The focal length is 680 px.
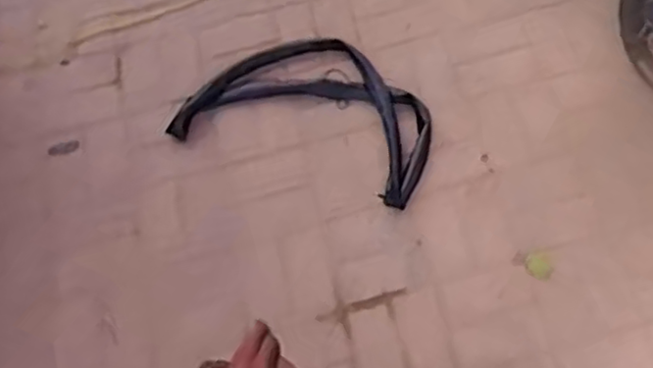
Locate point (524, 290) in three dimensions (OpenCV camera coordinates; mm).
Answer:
(410, 218, 1361)

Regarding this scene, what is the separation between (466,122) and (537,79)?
0.675 ft

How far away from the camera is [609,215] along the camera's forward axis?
1347mm

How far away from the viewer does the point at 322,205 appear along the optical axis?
1.474 meters

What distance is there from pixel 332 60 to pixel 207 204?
0.427m

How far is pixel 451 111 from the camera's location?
4.880 feet

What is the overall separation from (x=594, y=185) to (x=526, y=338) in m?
0.348

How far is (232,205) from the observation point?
58.61 inches

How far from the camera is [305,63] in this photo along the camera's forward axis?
1.570 m

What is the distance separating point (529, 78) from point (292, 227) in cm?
63.1

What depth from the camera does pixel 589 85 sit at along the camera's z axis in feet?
4.835

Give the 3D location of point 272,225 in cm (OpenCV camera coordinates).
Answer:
(-10.3, 8.3, 146.9)

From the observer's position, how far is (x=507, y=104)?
1.487 meters

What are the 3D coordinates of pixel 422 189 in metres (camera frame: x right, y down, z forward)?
(0.212, 0.011, 1.450)

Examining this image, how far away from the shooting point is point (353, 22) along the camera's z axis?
1600 millimetres

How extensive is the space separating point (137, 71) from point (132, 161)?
213mm

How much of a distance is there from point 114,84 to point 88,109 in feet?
0.246

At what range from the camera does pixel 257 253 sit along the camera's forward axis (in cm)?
145.3
